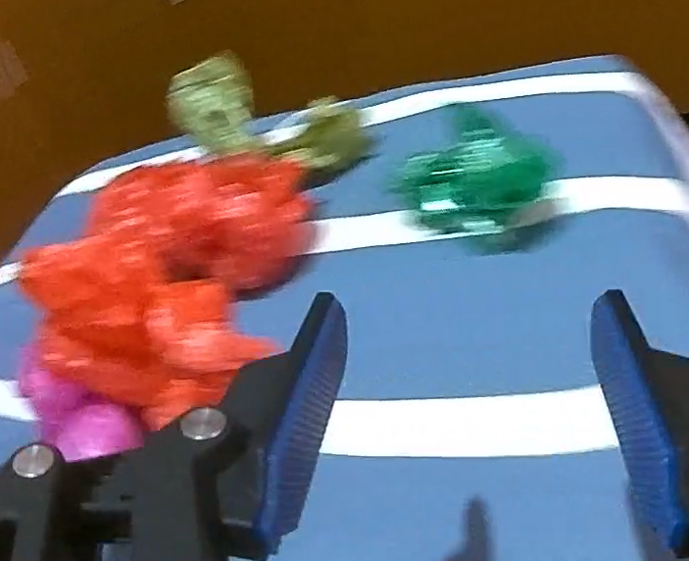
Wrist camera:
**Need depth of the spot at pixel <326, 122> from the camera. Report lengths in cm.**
approx. 38.5 cm

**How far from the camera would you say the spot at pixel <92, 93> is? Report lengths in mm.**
approx. 1411 mm

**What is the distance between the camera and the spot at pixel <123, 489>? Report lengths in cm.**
approx. 7.7 cm

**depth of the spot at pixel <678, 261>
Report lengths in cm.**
approx. 24.5 cm

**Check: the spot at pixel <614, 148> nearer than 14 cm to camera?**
no

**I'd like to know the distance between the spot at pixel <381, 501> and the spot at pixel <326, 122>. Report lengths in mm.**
approx. 250 mm

